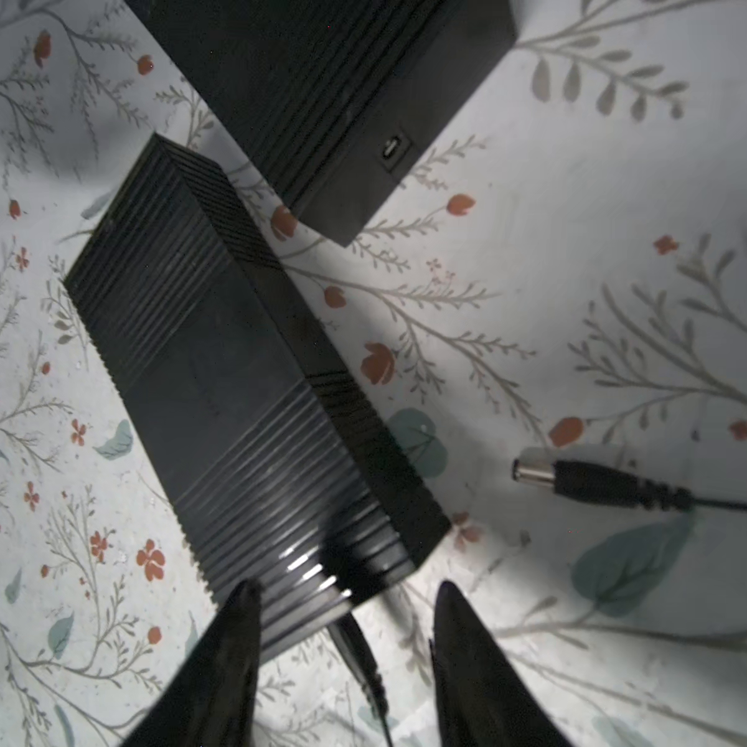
Is the loose barrel plug at x=584, y=481's pixel x-coordinate less than half the image width?
1. no
2. yes
Answer: 1. no
If the loose barrel plug at x=584, y=481 were turned to face the small socket at x=394, y=148, would it be facing to the left or right in the photo?
1. right
2. left
Answer: 2. left
